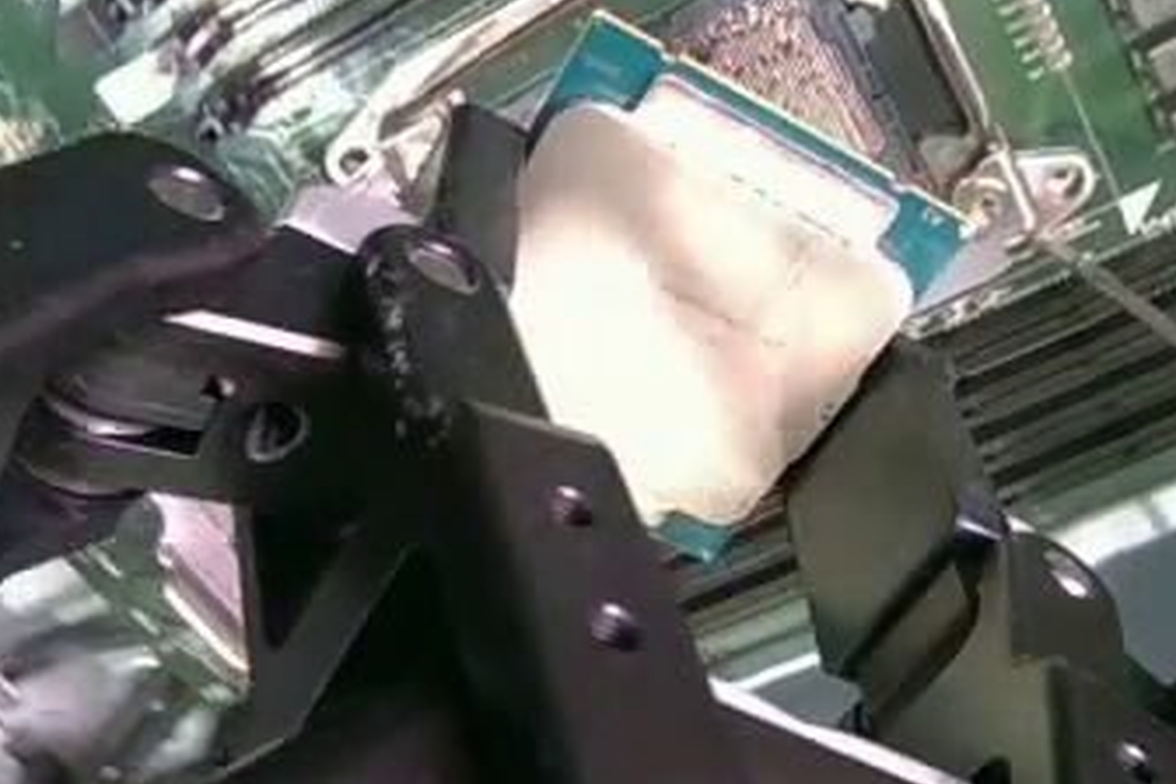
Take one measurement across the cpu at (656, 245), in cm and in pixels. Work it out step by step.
Real size ~ 4.5 cm
Opposite edges: (529, 140), (841, 400)
Size in the image = sqrt((841 - 529)**2 + (400 - 140)**2) = 406 px
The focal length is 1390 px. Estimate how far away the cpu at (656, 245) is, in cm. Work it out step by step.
Distance from the camera = focal length * real size / size in the image = 1390 * 4.5 / 406 = 15.4 cm
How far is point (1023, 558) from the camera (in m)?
0.125
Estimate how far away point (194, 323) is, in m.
0.103
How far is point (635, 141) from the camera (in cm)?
13.8
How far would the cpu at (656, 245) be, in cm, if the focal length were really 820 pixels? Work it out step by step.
Distance from the camera = focal length * real size / size in the image = 820 * 4.5 / 406 = 9.1 cm
